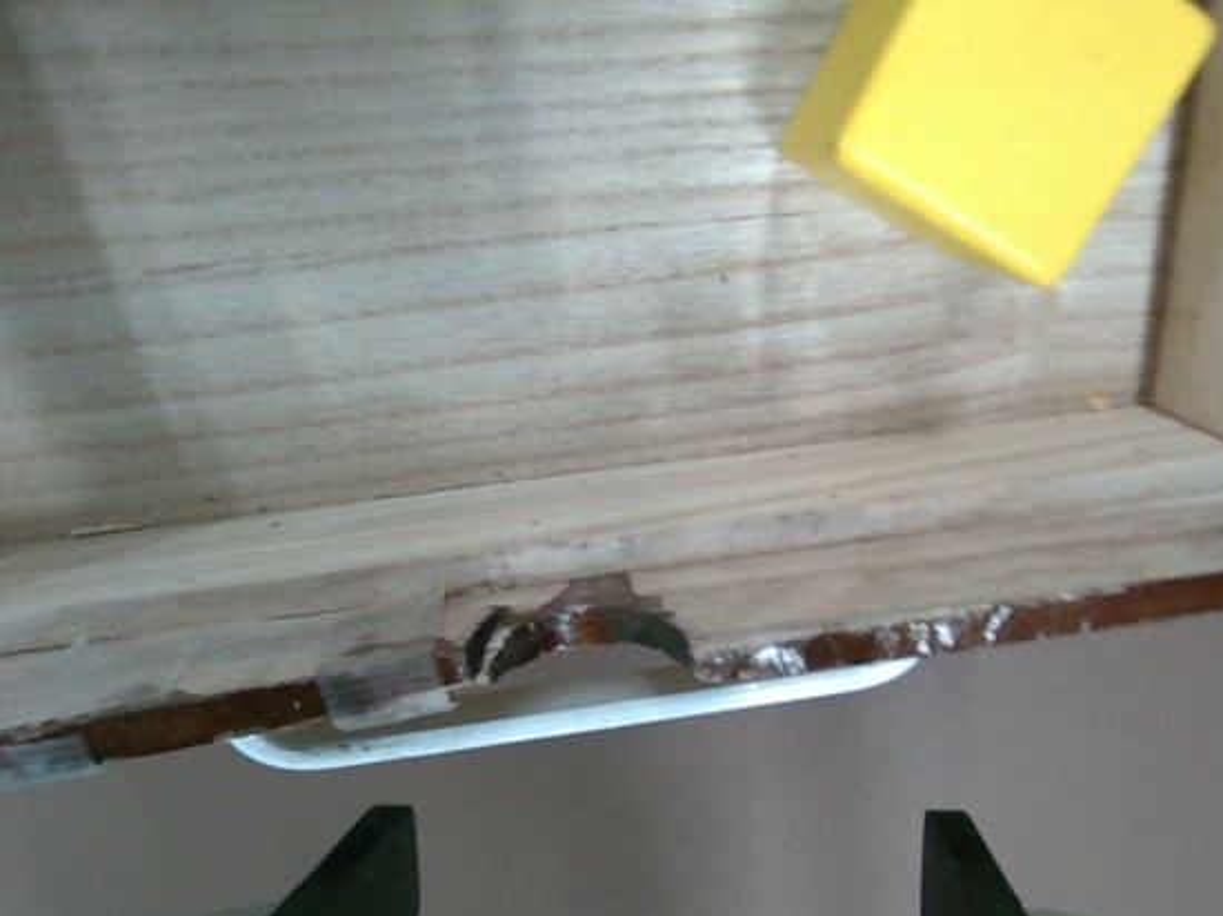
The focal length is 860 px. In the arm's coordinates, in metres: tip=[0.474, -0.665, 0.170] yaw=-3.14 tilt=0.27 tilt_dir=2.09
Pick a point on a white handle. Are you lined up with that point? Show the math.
White handle: at (579, 719)
Going straight down, the gripper lands at: (647, 724)
Gap right in the picture ≈ -0.017 m
Gap up in the picture ≈ 0.001 m
Picture right, in the arm's axes = (cos(yaw), sin(yaw)) = (cos(-3.14), sin(-3.14)) = (-1.000, -0.002)
Picture up, in the arm's axes = (-sin(yaw), cos(yaw)) = (0.002, -1.000)
Move = gap right × picture right + gap up × picture up = -0.017 × (-1.000, -0.002) + 0.001 × (0.002, -1.000) = (0.017, -0.001) m
Goal = tip + move = (0.474, -0.665) + (0.017, -0.001) = (0.491, -0.666) m
Distance to move = √(0.017² + (-0.001)²) = 0.017 m
Lined up (within 0.02 m)? 0.017 < 0.02, so yes
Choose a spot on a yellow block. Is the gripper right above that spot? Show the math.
Yellow block: at (1001, 125)
Going straight down, the gripper lands at: (647, 724)
Gap right in the picture ≈ 0.062 m
Gap up in the picture ≈ 0.131 m
Picture right, in the arm's axes = (cos(yaw), sin(yaw)) = (cos(-3.14), sin(-3.14)) = (-1.000, -0.002)
Picture up, in the arm's axes = (-sin(yaw), cos(yaw)) = (0.002, -1.000)
Move = gap right × picture right + gap up × picture up = 0.062 × (-1.000, -0.002) + 0.131 × (0.002, -1.000) = (-0.062, -0.131) m
Goal = tip + move = (0.474, -0.665) + (-0.062, -0.131) = (0.412, -0.796) m
Distance to move = √((-0.062)² + (-0.131)²) = 0.145 m
Lined up (within 0.02 m)? 0.145 ≥ 0.02, so no
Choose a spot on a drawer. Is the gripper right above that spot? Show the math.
Drawer: at (445, 292)
Going straight down, the gripper lands at: (647, 724)
Gap right in the picture ≈ -0.039 m
Gap up in the picture ≈ 0.104 m
Picture right, in the arm's axes = (cos(yaw), sin(yaw)) = (cos(-3.14), sin(-3.14)) = (-1.000, -0.002)
Picture up, in the arm's axes = (-sin(yaw), cos(yaw)) = (0.002, -1.000)
Move = gap right × picture right + gap up × picture up = -0.039 × (-1.000, -0.002) + 0.104 × (0.002, -1.000) = (0.039, -0.104) m
Goal = tip + move = (0.474, -0.665) + (0.039, -0.104) = (0.513, -0.769) m
Distance to move = √(0.039² + (-0.104)²) = 0.111 m
Lined up (within 0.02 m)? 0.111 ≥ 0.02, so no
